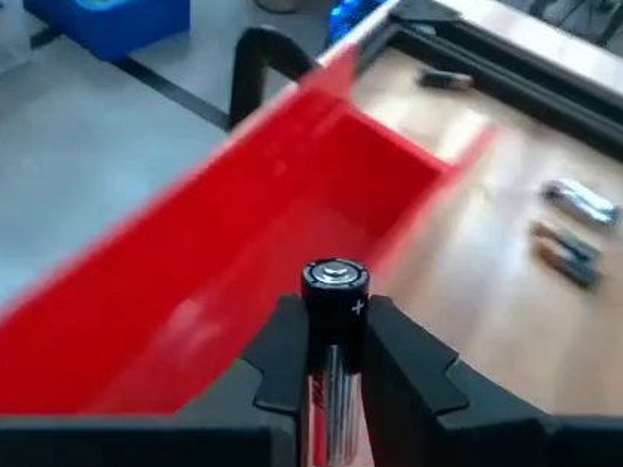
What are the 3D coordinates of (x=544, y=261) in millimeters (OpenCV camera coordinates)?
(171, 20, 358)

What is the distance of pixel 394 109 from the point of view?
0.426 metres

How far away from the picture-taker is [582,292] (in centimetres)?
34.9

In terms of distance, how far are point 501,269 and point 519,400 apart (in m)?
0.304

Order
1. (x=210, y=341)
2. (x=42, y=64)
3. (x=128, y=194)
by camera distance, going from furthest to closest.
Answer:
1. (x=42, y=64)
2. (x=128, y=194)
3. (x=210, y=341)

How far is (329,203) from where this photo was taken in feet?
1.142

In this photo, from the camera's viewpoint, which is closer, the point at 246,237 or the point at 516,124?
the point at 246,237

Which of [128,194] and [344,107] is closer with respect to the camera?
[344,107]

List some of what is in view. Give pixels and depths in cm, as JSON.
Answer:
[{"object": "silver-and-black battery", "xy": [332, 366], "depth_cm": 9.9}, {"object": "red bin", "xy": [263, 265], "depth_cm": 31.2}]

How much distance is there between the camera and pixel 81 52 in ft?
5.396

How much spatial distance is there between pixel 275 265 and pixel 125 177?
46.96 inches

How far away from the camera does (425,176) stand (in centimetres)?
30.6

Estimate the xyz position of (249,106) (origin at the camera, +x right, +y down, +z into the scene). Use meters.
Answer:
(-0.058, -0.118, 0.445)

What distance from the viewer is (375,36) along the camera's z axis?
46.3 centimetres

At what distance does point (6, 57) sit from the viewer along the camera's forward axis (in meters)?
1.499

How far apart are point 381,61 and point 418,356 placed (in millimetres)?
428

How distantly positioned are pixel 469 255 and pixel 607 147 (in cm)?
20.2

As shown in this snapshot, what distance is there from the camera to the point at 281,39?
14.73 inches
